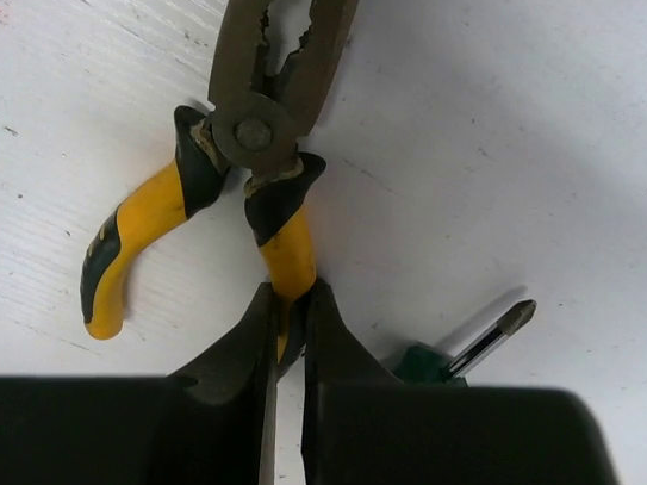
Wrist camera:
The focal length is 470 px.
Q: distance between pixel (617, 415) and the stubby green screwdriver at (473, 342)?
around 8.0 centimetres

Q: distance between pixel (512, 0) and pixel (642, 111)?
around 3.9 centimetres

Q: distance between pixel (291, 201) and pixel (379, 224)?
around 3.0 centimetres

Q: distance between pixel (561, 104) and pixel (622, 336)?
around 8.8 centimetres

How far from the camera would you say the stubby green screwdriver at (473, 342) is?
around 14.9 centimetres

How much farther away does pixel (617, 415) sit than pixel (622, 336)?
around 3.0 centimetres

